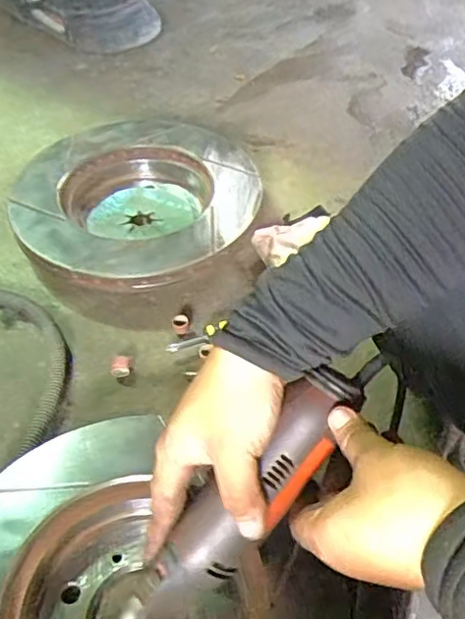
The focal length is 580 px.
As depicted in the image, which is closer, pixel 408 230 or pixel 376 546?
pixel 376 546

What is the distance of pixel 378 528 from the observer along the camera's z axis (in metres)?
0.252

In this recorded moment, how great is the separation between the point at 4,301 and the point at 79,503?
254 mm

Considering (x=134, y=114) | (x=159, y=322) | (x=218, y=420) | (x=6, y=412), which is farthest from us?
(x=134, y=114)

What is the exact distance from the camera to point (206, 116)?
0.794m

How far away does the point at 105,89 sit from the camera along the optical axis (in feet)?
2.780

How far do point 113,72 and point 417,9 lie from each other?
0.565 metres

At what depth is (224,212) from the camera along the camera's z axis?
58.7 centimetres

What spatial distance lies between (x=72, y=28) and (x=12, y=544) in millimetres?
792

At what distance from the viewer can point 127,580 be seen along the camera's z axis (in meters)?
0.392

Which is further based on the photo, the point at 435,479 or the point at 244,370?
the point at 244,370

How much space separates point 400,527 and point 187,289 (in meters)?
0.364

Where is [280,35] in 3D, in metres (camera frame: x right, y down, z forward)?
(0.079, -0.440, 0.949)

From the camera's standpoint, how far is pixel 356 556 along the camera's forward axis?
0.861ft

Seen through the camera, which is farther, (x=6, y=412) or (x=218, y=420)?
(x=6, y=412)

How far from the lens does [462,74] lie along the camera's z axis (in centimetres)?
86.9

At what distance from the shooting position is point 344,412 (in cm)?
31.7

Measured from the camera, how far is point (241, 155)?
2.136 ft

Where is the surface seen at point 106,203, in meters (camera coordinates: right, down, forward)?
(-0.139, -0.116, 0.651)

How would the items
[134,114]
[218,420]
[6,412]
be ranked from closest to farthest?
1. [218,420]
2. [6,412]
3. [134,114]

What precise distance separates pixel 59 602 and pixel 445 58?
3.007 feet

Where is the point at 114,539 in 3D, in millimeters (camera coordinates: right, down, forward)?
(-84, 164, 407)

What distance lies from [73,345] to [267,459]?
0.906 feet
